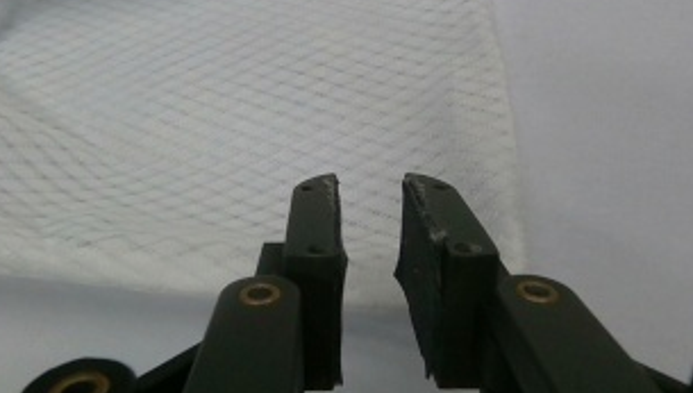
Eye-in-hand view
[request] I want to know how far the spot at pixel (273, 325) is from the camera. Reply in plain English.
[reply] Roughly 2.5 inches.
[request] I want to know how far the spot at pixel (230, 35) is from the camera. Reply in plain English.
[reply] Roughly 7.5 inches.
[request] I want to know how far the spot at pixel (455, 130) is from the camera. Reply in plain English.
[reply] Roughly 6.2 inches.
